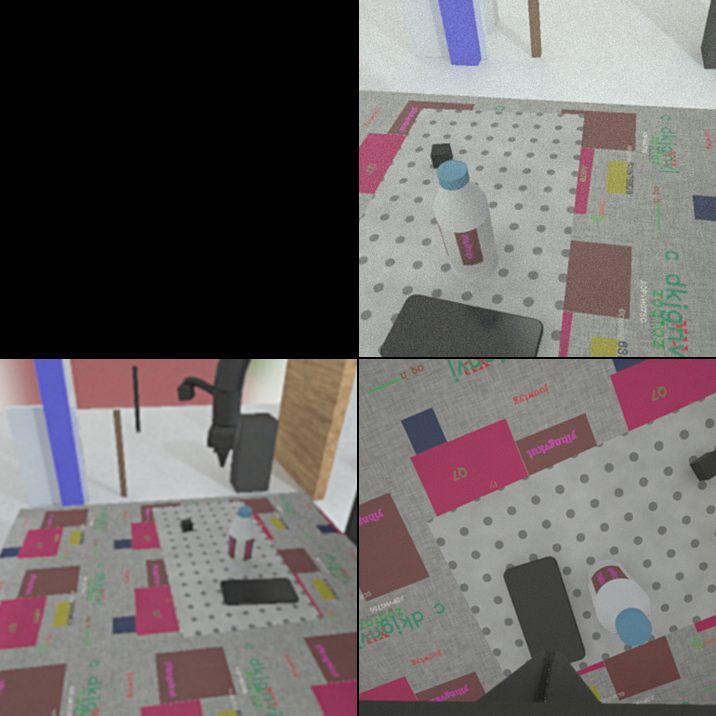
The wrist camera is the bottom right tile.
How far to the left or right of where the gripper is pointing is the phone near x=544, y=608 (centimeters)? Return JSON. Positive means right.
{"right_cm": -2.9}
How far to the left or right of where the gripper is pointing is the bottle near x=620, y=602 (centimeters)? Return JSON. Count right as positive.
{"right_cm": 5.5}
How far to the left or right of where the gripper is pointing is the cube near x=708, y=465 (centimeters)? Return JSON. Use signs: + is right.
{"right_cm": 17.5}
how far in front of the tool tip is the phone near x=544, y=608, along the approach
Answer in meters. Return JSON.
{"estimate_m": 0.260}
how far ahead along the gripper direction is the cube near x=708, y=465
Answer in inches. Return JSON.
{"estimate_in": 9.9}
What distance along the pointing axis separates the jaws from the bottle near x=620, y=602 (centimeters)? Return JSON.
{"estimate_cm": 14.7}
